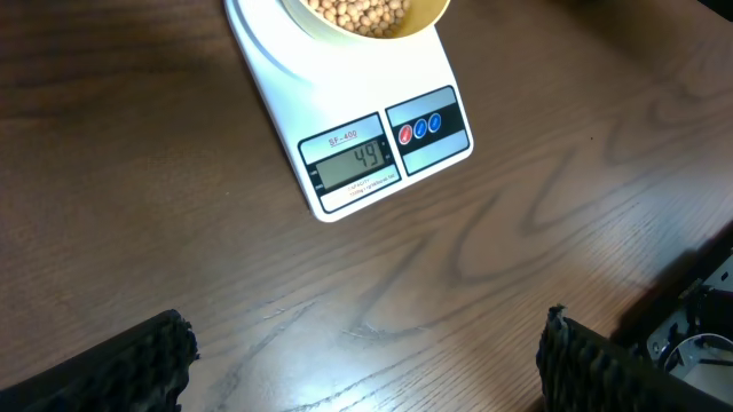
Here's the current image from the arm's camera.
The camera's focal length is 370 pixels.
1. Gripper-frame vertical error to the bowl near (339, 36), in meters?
Up by 0.066 m
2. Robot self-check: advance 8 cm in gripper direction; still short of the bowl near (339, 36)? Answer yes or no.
Yes
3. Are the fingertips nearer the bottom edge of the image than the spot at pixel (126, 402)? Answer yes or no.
No
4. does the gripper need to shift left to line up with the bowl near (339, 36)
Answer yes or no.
Yes
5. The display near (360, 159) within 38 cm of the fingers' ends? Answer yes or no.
Yes
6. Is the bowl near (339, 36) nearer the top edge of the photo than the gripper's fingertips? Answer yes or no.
Yes
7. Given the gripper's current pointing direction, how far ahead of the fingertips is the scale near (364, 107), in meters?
0.208 m
